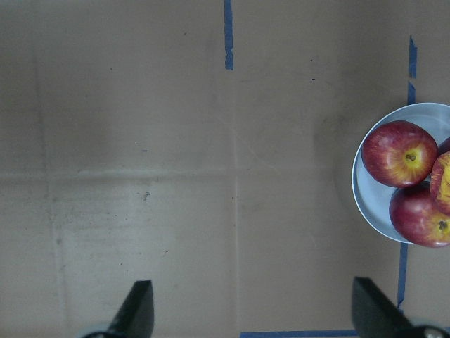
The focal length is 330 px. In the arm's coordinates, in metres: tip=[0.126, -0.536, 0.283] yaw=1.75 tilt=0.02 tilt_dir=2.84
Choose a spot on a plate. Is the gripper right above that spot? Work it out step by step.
Plate: at (365, 197)
Going straight down, the gripper lands at: (234, 197)
Offset right in the image ≈ 0.173 m
Offset up in the image ≈ -0.002 m
Image right, in the arm's axes = (cos(yaw), sin(yaw)) = (cos(1.75), sin(1.75)) = (-0.178, 0.984)
Image up, in the arm's axes = (-sin(yaw), cos(yaw)) = (-0.984, -0.178)
Move = offset right × image right + offset up × image up = 0.173 × (-0.178, 0.984) + (-0.002) × (-0.984, -0.178) = (-0.029, 0.171) m
Goal = tip + move = (0.126, -0.536) + (-0.029, 0.171) = (0.097, -0.365) m
Length of the move = √((-0.029)² + 0.171²) = 0.173 m
Lined up (within 0.02 m)? 0.173 ≥ 0.02, so no
